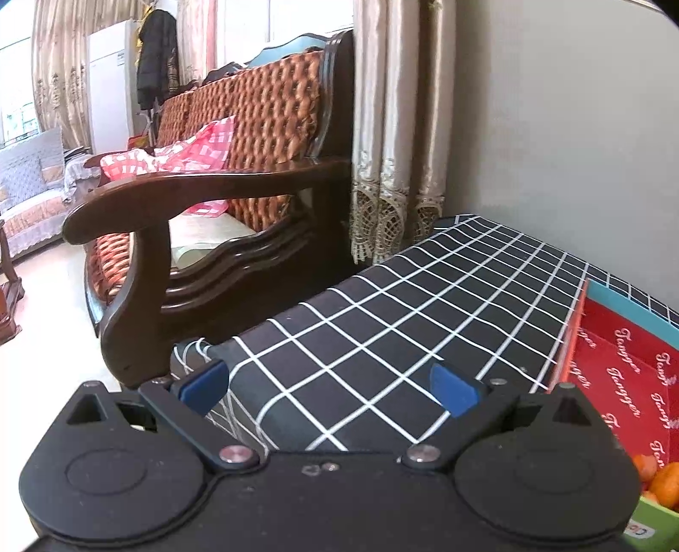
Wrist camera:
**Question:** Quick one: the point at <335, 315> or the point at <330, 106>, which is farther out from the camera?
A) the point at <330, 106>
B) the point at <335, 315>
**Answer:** A

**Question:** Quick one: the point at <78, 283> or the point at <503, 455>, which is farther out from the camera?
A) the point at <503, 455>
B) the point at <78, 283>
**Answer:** B

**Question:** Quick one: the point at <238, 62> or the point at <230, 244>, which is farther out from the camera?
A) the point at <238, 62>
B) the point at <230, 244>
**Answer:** A

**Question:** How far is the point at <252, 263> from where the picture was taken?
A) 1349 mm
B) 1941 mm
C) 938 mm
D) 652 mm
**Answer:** D

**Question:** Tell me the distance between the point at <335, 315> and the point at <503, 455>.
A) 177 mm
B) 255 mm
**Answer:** B

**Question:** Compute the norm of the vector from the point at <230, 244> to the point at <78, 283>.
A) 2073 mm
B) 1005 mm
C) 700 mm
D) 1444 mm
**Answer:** D

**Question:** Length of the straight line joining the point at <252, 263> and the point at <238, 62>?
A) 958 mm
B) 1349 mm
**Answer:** A

